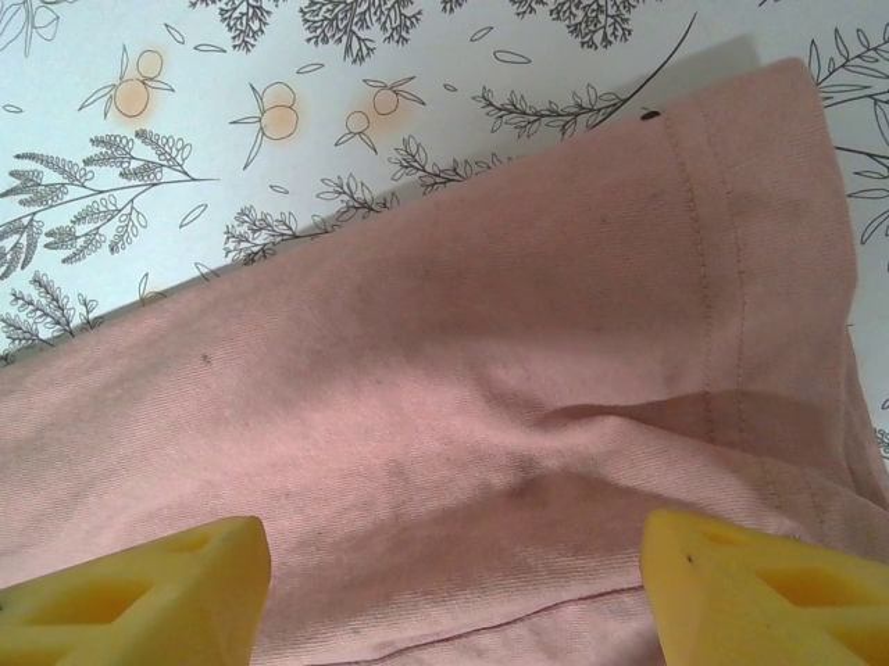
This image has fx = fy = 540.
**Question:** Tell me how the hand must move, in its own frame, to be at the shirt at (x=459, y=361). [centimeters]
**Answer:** About 0.2 cm right, 0.8 cm up and 5.0 cm forward.

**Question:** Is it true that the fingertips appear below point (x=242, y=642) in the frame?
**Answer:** No.

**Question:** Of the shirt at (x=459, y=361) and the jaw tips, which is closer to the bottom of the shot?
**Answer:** The jaw tips are closer to the bottom edge than the shirt at (x=459, y=361).

